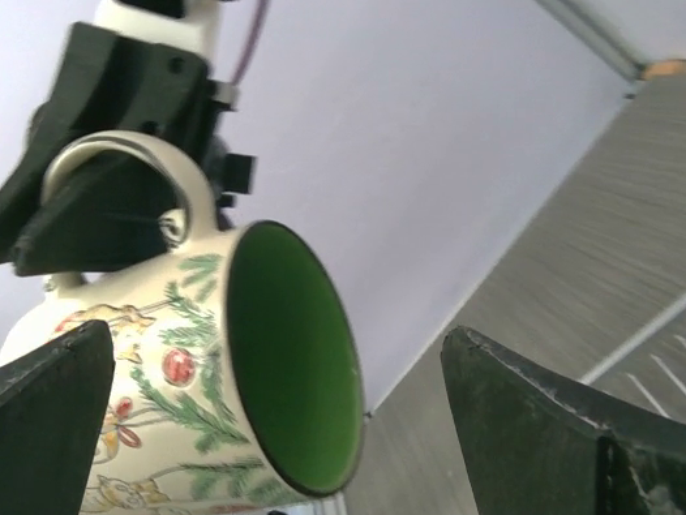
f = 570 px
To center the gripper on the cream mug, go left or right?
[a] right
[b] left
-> b
